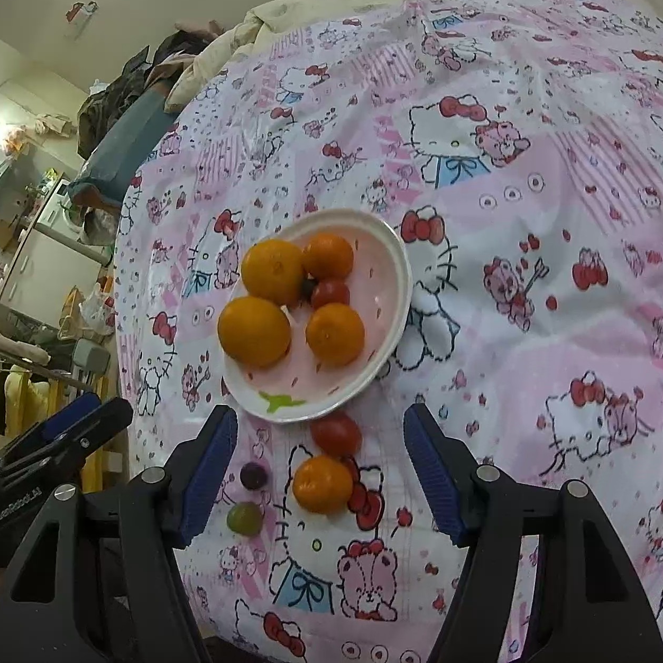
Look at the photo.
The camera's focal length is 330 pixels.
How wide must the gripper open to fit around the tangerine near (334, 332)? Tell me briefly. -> Around 4.3 cm, I'd say.
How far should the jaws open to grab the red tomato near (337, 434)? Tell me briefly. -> I'd put it at 3.1 cm.
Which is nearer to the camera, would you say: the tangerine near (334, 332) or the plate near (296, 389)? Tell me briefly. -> The tangerine is the nearer one.
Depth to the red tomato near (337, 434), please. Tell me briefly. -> Roughly 21.6 cm from the viewpoint.
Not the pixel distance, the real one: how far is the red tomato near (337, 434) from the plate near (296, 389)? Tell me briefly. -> Roughly 6.7 cm.
